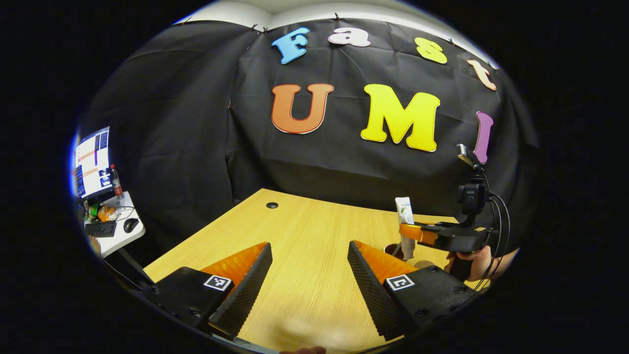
Prompt: I want to know how far the desk at x=304, y=246 is from the camera.
Response: It's roughly 40.4 cm from the lens.

Prompt: What depth would a depth sensor at the camera report for the toothpaste at x=404, y=218?
Response: 26.6 cm or so.

Prompt: How much farther from the viewer is the spot at pixel x=419, y=89 than the cup at x=391, y=249?
Response: Approximately 14.6 cm.

Prompt: What's the range from the camera to the spot at pixel x=372, y=168?
Response: 61.9 cm from the camera.

